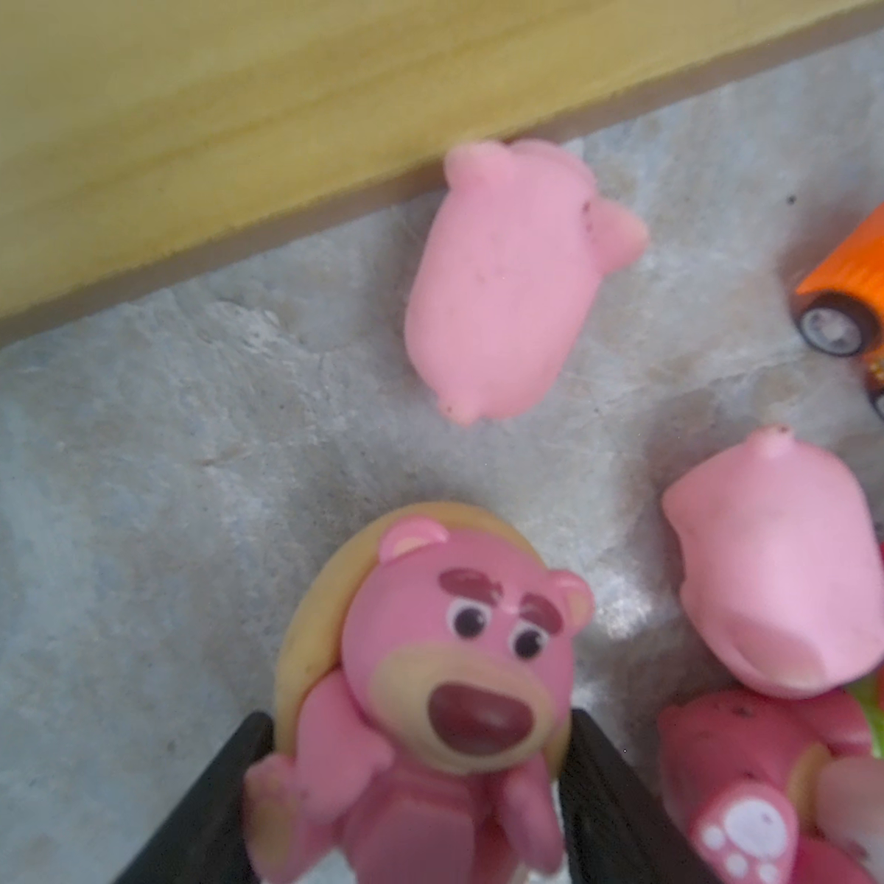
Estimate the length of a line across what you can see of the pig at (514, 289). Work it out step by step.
Actual size ≈ 3.0 cm
Edge pixels: (429, 231), (578, 333)
Apparent size = √((578 - 429)² + (333 - 231)²) = 181 px
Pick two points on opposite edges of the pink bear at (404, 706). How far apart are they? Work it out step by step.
Actual size ≈ 4.1 cm
Edge pixels: (307, 695), (566, 726)
Apparent size = √((566 - 307)² + (726 - 695)²) = 261 px
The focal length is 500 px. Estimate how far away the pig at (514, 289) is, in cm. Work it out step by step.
Depth = focal length · actual size / apparent size = 500 · 3.0 / 181 = 8.3 cm
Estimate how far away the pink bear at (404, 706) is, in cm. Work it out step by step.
Depth = focal length · actual size / apparent size = 500 · 4.1 / 261 = 7.9 cm
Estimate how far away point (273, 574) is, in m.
0.103
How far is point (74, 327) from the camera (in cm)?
9.9
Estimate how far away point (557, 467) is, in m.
0.104
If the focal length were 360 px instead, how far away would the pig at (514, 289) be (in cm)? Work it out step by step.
Depth = focal length · actual size / apparent size = 360 · 3.0 / 181 = 6.0 cm
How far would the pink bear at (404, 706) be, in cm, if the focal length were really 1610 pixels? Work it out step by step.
Depth = focal length · actual size / apparent size = 1610 · 4.1 / 261 = 25.3 cm
